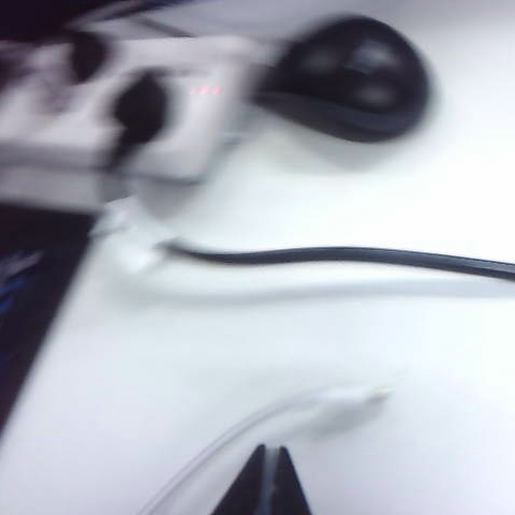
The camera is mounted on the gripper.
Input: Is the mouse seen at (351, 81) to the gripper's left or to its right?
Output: From what I can see, right.
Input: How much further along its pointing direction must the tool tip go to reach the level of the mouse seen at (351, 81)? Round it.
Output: That'd be 0.18 m.
